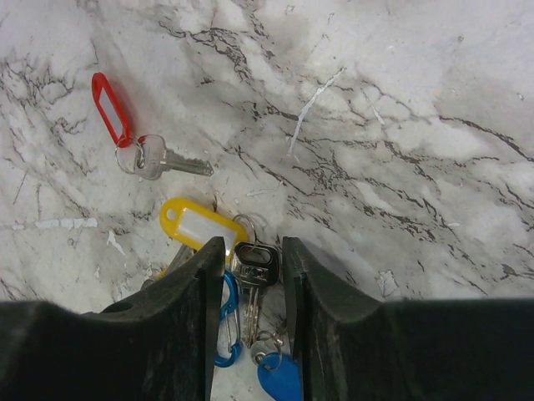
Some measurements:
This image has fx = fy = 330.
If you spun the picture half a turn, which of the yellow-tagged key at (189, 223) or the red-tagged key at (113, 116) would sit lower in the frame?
the red-tagged key
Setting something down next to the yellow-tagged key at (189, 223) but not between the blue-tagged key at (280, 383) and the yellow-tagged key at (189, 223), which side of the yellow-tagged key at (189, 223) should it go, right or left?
left
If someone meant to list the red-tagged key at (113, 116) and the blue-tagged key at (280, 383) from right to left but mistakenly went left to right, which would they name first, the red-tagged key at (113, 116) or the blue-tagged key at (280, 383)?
the red-tagged key
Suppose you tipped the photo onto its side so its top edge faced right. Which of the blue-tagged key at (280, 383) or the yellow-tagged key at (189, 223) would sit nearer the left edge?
the blue-tagged key
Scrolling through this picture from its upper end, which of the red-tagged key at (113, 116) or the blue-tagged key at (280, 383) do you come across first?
the red-tagged key
